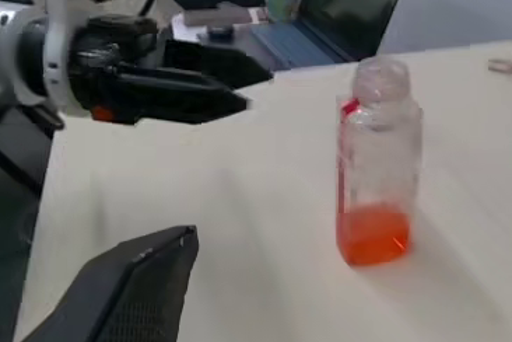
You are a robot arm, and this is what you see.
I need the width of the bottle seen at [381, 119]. 5.7 centimeters
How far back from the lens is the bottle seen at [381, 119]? 35.3 centimeters
